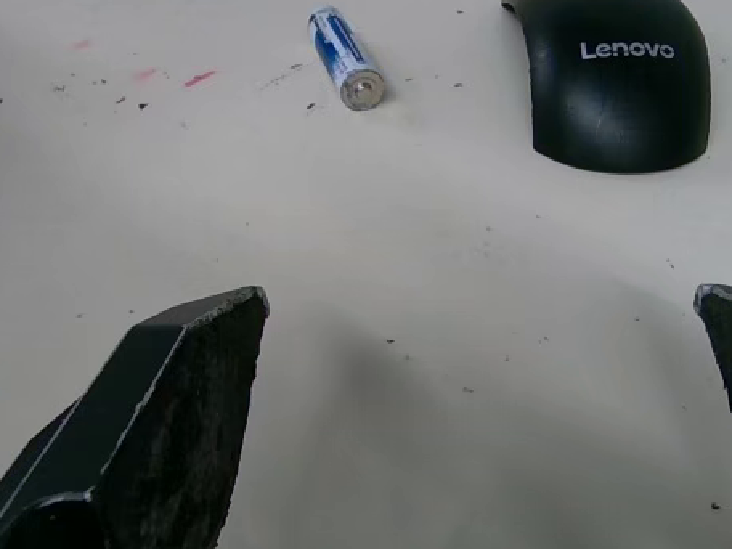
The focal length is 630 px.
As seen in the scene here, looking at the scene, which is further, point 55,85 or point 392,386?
point 55,85

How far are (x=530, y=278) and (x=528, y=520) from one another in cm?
5.5

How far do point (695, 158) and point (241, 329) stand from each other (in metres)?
0.137

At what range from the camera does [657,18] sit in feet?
0.555

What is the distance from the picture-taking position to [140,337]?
75mm

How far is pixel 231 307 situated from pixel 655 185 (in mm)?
124

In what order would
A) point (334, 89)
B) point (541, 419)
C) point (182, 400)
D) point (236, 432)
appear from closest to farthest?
point (182, 400), point (236, 432), point (541, 419), point (334, 89)

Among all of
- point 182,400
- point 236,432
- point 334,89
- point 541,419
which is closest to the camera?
point 182,400

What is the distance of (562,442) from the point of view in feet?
0.371

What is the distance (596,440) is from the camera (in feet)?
0.367

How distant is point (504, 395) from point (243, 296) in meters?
0.055

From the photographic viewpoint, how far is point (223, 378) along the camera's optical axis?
86 millimetres

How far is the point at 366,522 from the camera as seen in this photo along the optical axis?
108mm

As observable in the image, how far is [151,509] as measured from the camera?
6.5cm

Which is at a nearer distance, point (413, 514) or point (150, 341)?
point (150, 341)

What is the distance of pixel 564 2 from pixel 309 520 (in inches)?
6.14

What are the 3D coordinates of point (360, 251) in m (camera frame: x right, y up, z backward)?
(-0.001, 0.006, -0.151)

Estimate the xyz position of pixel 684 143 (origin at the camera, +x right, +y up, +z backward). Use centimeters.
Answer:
(8.7, 3.6, -16.3)

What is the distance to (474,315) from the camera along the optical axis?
135 mm

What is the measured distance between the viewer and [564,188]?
0.164m

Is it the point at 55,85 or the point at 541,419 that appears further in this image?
the point at 55,85

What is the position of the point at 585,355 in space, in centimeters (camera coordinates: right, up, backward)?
(4.5, -1.7, -12.5)
